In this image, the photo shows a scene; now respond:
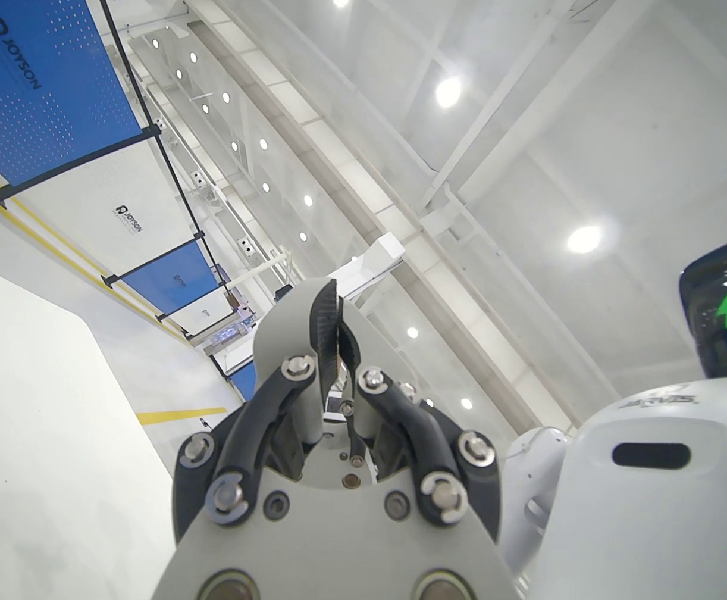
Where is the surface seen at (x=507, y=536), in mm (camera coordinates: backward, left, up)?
(-377, -200, -325)

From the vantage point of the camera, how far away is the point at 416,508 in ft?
0.22

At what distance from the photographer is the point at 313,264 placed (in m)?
7.61

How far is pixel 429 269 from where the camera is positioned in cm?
540.2

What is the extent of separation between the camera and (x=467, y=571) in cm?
5.8

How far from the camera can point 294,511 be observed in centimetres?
6.6

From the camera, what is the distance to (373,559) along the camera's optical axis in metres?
0.06

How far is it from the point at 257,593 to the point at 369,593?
0.02 metres

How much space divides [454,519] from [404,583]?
0.02 meters

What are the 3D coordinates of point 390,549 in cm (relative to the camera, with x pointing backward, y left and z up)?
(-6.1, -0.6, -5.6)

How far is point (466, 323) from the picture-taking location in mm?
5277

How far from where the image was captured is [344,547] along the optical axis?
60mm

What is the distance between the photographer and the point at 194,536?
6.0cm

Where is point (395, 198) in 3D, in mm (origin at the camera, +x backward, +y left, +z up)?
(-5727, -642, 2019)
